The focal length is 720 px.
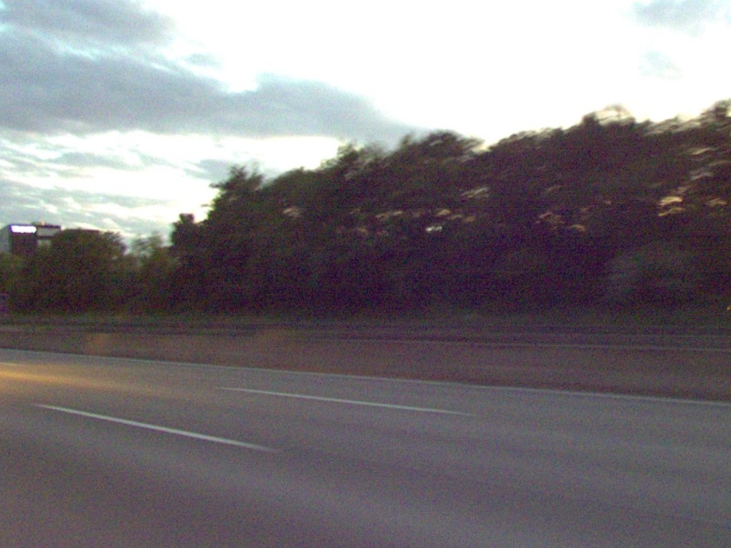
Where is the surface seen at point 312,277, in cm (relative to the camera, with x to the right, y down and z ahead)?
(-446, 32, 6251)

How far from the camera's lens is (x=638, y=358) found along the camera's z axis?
1291 centimetres

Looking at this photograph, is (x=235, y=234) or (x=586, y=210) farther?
(x=235, y=234)

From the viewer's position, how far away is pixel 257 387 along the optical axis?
50.6 feet

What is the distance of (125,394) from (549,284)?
32813 millimetres

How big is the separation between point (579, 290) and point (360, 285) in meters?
18.5

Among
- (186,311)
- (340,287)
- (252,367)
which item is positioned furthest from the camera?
(186,311)

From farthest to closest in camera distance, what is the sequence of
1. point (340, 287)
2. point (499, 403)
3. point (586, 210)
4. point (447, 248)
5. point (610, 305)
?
point (340, 287) > point (447, 248) > point (586, 210) > point (610, 305) > point (499, 403)

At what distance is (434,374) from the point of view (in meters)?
16.4

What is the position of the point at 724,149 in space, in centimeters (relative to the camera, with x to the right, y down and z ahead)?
(2228, -755, 4269)

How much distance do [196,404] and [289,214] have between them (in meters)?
58.5

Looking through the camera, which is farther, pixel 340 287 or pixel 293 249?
pixel 293 249

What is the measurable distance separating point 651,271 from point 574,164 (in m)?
10.8

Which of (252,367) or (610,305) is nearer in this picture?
(252,367)

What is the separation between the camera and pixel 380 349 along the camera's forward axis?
18.0 metres

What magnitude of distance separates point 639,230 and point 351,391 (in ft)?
106

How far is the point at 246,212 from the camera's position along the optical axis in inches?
2914

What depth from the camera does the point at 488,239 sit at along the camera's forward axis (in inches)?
1868

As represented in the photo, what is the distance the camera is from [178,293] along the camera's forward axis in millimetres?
79234

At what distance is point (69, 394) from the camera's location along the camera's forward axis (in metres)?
15.0

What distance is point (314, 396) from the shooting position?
13421 millimetres

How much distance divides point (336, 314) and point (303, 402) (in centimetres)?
4474

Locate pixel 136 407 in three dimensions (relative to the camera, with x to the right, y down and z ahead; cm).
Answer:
(-374, 215, 1221)
